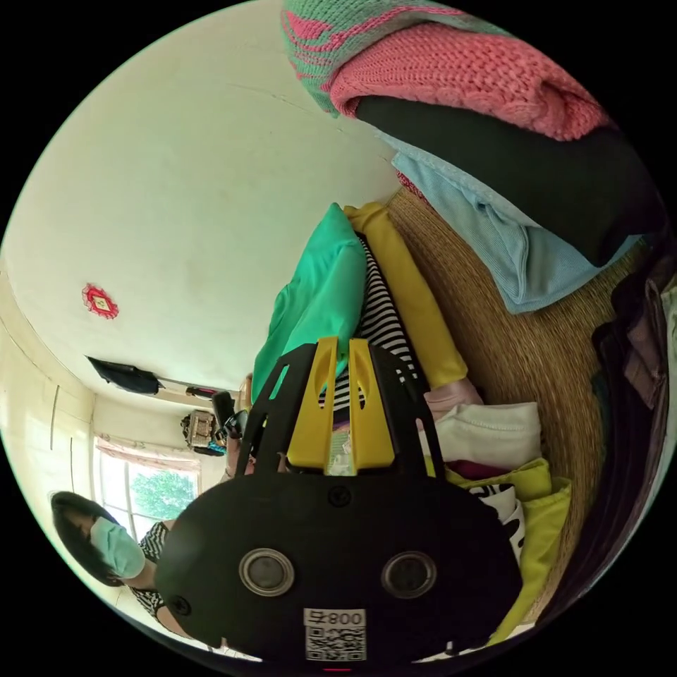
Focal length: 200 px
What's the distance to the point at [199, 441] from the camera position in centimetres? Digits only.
240

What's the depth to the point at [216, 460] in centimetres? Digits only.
296

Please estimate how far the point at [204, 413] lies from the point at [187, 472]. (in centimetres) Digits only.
140

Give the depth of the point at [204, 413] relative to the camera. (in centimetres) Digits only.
263

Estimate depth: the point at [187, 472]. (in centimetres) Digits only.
253

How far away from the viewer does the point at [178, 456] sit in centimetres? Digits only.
254

